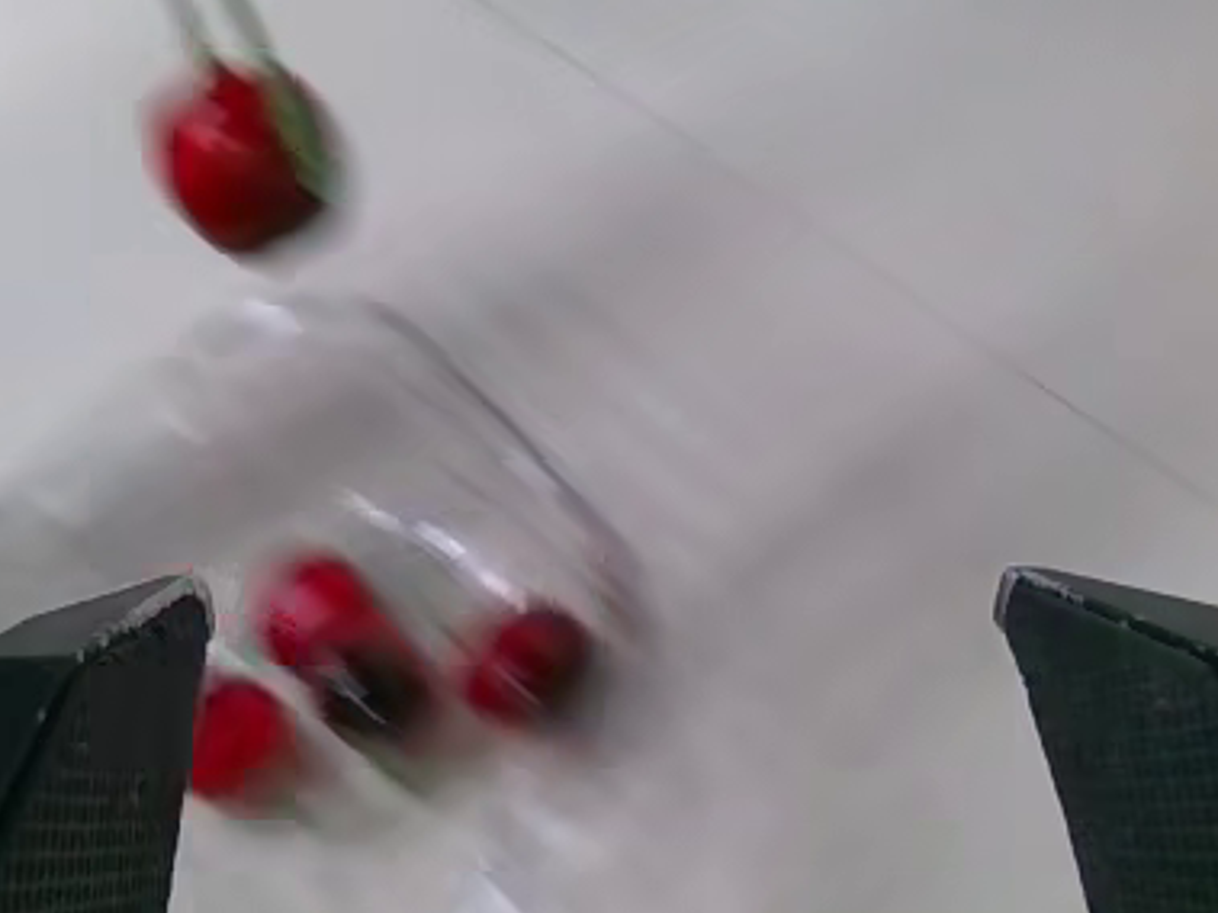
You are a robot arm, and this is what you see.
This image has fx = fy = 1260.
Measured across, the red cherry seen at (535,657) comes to 26 millimetres.
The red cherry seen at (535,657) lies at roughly 287 millimetres from the camera.
